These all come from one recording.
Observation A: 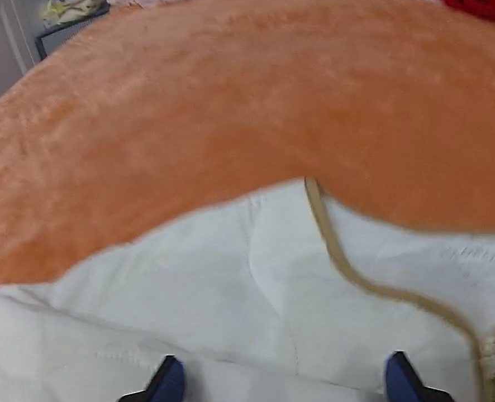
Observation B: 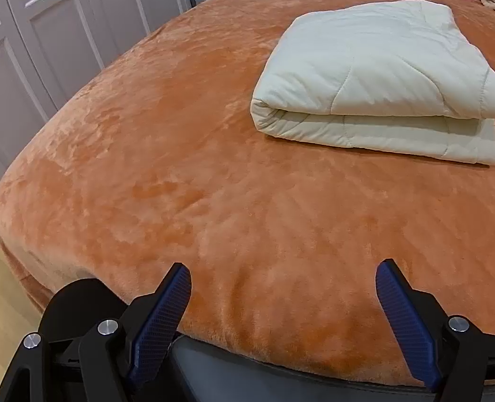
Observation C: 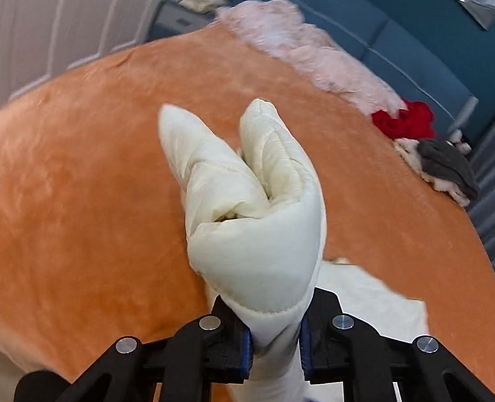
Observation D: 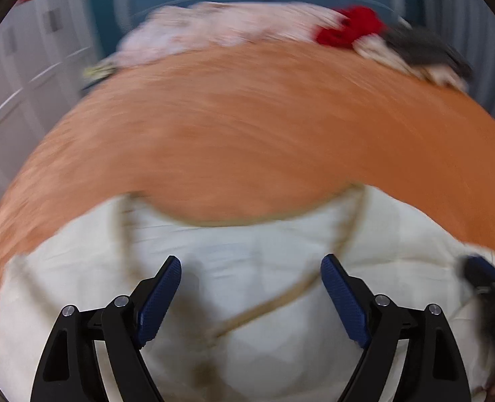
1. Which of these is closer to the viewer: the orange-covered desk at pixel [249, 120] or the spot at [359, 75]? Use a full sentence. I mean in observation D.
For the orange-covered desk at pixel [249, 120] versus the spot at [359, 75], closer to the camera is the orange-covered desk at pixel [249, 120].
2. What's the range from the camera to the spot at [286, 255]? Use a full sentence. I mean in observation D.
The spot at [286, 255] lies at roughly 11.2 cm from the camera.
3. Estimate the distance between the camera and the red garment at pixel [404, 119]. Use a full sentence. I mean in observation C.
Seen from the camera, the red garment at pixel [404, 119] lies at a depth of 135.2 cm.
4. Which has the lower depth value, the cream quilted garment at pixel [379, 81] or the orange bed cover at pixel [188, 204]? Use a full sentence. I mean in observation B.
The cream quilted garment at pixel [379, 81] and the orange bed cover at pixel [188, 204] differ in depth, and the closer of them is the cream quilted garment.
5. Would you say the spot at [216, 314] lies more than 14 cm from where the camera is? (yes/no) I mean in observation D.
No.
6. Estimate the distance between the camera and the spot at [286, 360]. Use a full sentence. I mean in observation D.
The spot at [286, 360] lies at roughly 7.5 cm from the camera.
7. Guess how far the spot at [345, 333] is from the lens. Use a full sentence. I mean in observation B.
The distance from the camera to the spot at [345, 333] is 18.2 cm.
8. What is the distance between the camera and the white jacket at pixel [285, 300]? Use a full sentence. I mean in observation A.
In camera coordinates, the white jacket at pixel [285, 300] has a depth of 14.2 cm.
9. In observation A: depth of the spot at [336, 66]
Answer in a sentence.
The distance between the camera and the spot at [336, 66] comes out to 38.0 cm.
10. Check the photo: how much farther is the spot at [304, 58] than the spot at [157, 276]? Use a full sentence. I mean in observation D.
The depth gap between the spot at [157, 276] and the farther spot at [304, 58] is 37.6 cm.
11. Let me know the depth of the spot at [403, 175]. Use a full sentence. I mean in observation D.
Seen from the camera, the spot at [403, 175] lies at a depth of 16.1 cm.
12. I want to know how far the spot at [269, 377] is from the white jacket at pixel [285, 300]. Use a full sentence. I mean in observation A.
The actual distance between the spot at [269, 377] and the white jacket at pixel [285, 300] is close to 3.5 cm.
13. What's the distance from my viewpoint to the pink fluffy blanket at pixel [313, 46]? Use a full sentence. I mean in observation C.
The distance between the camera and the pink fluffy blanket at pixel [313, 46] comes out to 130.6 cm.
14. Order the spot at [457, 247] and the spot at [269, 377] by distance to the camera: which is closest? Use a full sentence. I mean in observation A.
Between the spot at [457, 247] and the spot at [269, 377], the one that comes first in depth is the spot at [269, 377].
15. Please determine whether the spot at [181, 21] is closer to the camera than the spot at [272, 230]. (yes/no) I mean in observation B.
No.
